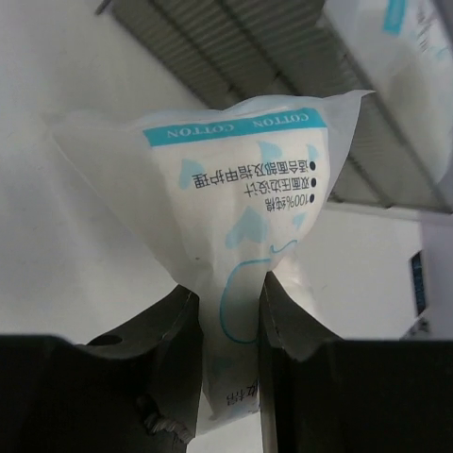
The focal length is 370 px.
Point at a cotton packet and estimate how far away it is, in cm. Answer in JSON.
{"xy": [250, 179], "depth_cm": 11.2}
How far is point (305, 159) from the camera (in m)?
0.119
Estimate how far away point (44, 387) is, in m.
0.033
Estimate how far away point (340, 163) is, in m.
0.134
